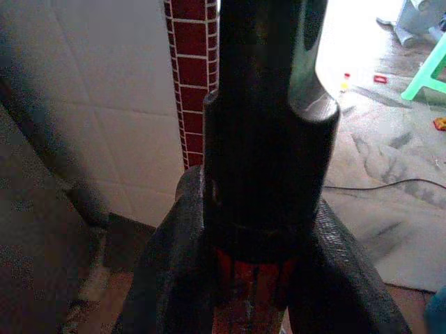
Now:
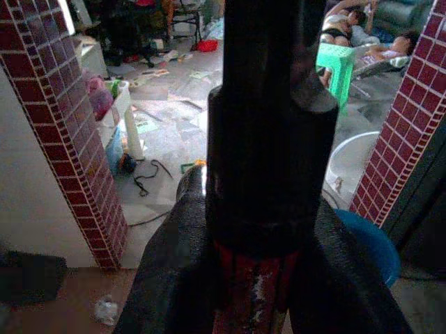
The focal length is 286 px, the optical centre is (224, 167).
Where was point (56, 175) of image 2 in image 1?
[185, 148]
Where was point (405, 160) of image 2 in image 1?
out of view
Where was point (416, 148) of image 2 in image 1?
out of view
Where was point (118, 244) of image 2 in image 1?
hidden
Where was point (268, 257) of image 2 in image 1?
on the gripper
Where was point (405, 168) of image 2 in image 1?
out of view
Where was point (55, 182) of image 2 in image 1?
[181, 156]
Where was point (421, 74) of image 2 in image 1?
out of view
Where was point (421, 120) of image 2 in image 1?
out of view
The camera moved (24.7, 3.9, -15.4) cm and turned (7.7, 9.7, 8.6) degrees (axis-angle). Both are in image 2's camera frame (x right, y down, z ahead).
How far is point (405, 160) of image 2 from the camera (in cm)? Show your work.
Match in image 1: out of view, so can't triangulate
Estimated depth: about 79.2 cm
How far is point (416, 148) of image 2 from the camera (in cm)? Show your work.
Match in image 1: out of view, so can't triangulate
Estimated depth: about 75.1 cm
